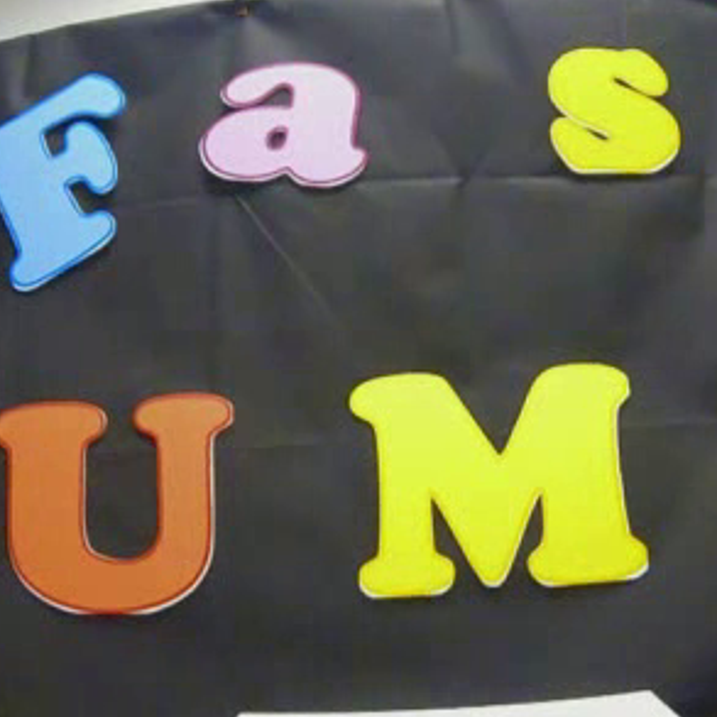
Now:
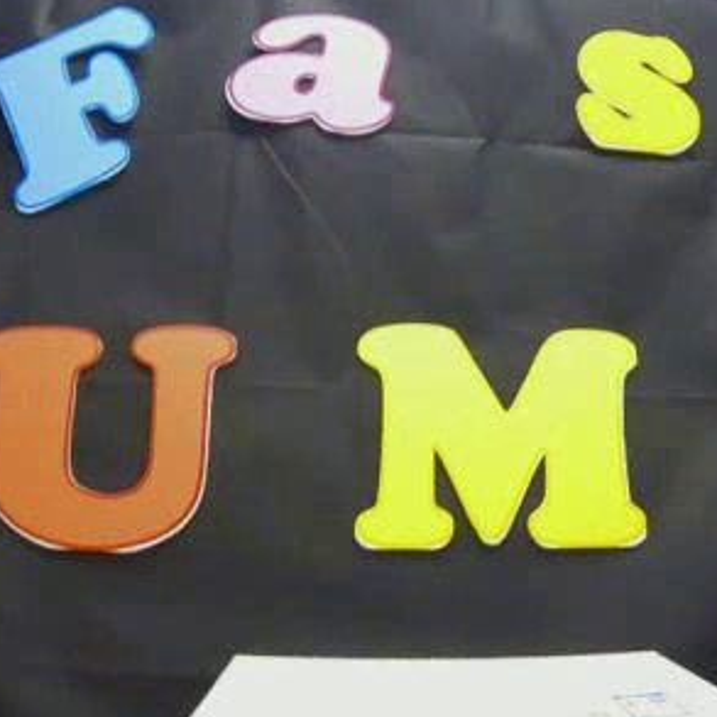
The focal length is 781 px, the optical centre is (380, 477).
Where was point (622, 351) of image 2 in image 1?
[613, 382]
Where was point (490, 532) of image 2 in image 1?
[491, 574]
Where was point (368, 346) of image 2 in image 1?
[360, 399]
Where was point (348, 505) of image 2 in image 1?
[352, 556]
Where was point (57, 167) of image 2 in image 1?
[47, 244]
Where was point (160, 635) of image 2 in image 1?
[184, 690]
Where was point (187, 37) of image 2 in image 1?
[158, 99]
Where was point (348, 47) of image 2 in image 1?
[316, 95]
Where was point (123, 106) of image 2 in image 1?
[103, 176]
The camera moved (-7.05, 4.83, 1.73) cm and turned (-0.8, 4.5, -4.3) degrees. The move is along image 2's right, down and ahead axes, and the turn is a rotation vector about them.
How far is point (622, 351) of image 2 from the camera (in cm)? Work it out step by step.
Match in image 1: (613, 382)
Lens distortion: too large to triangulate
Depth ≈ 88.1 cm
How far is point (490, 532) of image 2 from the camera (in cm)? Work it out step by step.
Match in image 1: (491, 574)
Lens distortion: too large to triangulate
Depth ≈ 85.2 cm
